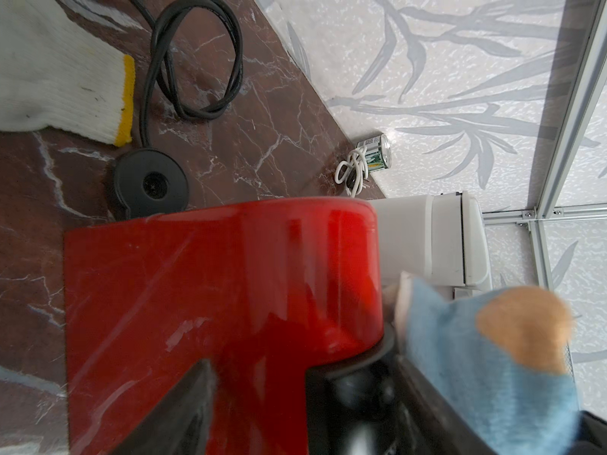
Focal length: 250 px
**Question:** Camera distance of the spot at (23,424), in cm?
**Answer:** 15.5 centimetres.

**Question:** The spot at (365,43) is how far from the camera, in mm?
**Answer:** 417 millimetres.

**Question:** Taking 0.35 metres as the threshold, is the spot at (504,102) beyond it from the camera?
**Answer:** Yep.

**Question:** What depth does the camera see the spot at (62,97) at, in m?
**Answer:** 0.171 metres.

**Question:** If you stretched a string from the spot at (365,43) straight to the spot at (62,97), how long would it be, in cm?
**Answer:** 41.3 centimetres.

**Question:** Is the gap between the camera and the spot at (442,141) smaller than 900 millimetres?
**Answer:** Yep.

